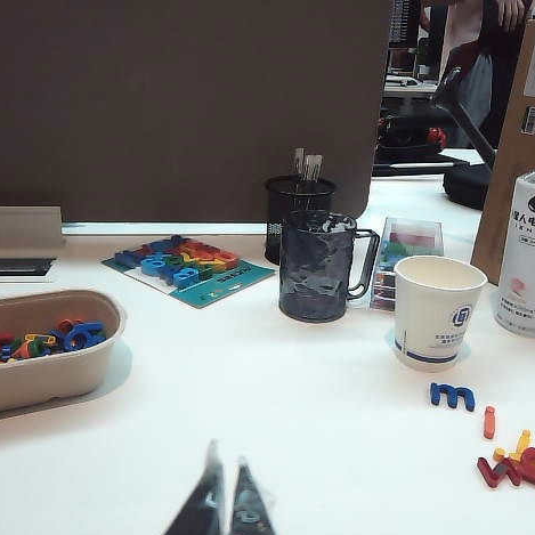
**What's the fingertip-to-target distance if the target is the paper cup at (431, 310)?
1) 91.8 cm
2) 35.8 cm
3) 57.3 cm
4) 146.9 cm**
2

**Operator question: is the dark mug at (317, 240) to the gripper's left in this view?
1) No
2) Yes**
1

**Question for the scene: gripper goes 17 cm ahead in its facing direction — is the dark mug at (317, 240) still beyond it?
1) No
2) Yes**
2

